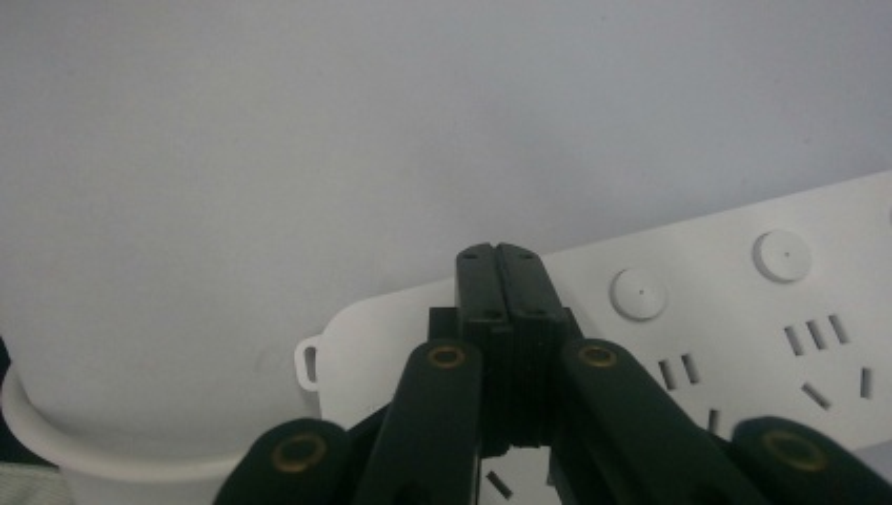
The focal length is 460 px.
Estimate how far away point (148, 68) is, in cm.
17.9
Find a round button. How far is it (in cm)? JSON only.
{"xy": [640, 297], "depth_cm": 12.3}
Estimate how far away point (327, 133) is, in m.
0.171
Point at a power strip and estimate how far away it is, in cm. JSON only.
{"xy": [741, 295], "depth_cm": 12.4}
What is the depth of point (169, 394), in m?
0.145
